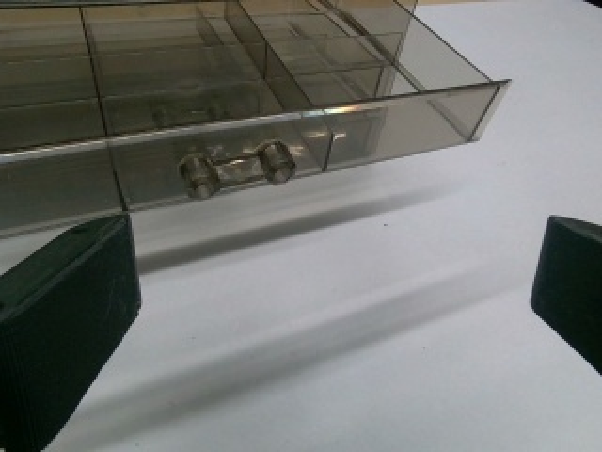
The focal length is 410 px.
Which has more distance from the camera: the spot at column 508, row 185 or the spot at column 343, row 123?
The spot at column 508, row 185

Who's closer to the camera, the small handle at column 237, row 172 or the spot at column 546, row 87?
The small handle at column 237, row 172

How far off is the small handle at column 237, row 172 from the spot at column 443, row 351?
12.5 centimeters

